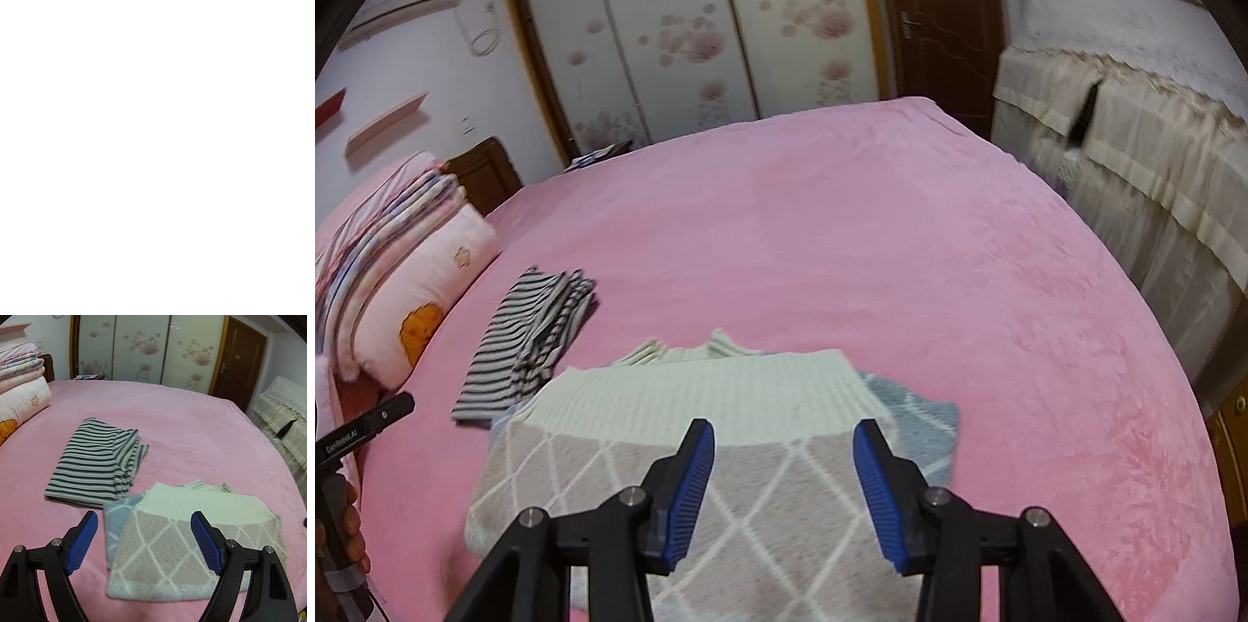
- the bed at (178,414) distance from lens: 0.747 meters
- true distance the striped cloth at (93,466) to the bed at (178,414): 0.568 meters
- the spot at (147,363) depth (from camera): 1.606 meters
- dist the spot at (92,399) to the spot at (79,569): 0.909 meters
